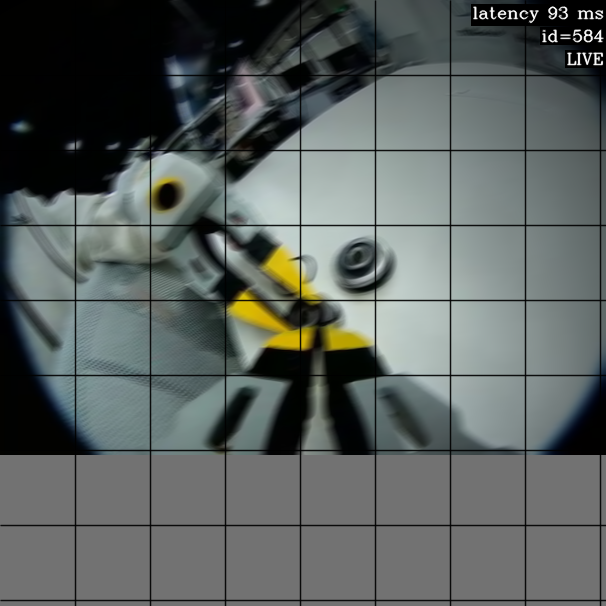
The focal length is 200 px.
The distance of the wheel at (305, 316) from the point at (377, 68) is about 258cm.
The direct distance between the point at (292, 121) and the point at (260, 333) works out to 268cm.
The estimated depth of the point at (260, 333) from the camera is 17cm.
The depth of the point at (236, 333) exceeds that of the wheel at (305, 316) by 5cm.
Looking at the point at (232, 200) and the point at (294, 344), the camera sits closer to the point at (294, 344).
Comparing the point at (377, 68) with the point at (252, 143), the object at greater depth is the point at (252, 143).
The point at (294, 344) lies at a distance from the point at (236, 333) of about 14cm.
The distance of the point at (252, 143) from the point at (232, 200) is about 361cm.
